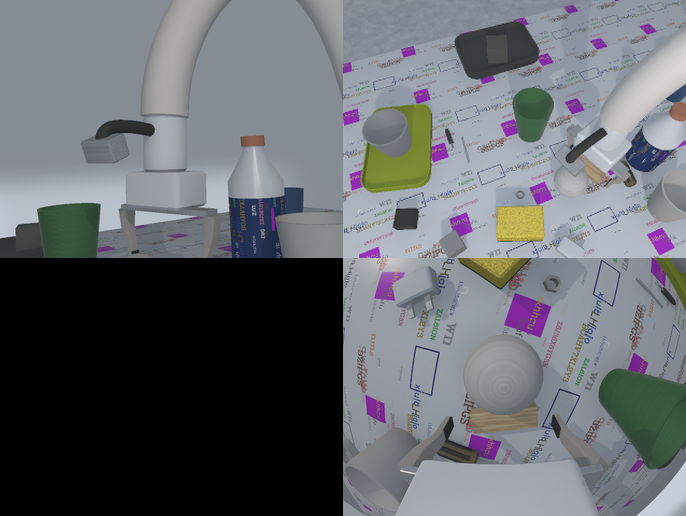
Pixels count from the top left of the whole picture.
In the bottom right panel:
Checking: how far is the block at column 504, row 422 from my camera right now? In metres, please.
Somewhere near 0.171 metres.
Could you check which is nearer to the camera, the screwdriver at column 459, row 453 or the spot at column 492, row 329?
The spot at column 492, row 329 is closest.
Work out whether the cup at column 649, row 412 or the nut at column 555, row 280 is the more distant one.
The nut sits farther back.
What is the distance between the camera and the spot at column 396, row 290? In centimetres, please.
About 10.8 centimetres from the camera.
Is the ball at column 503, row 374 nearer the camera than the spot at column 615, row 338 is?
Yes
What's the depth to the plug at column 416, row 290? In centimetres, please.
It's about 11.2 centimetres away.
